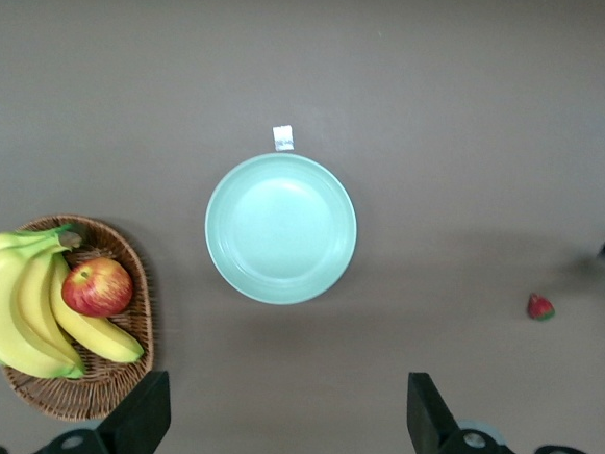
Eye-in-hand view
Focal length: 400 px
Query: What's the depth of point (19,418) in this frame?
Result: ~58.1 cm
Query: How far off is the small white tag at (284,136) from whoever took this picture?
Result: ~53.2 cm
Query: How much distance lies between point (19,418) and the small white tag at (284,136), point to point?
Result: ~54.6 cm
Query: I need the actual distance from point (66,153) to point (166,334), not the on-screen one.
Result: ~27.6 cm
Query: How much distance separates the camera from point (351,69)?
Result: ~52.1 cm
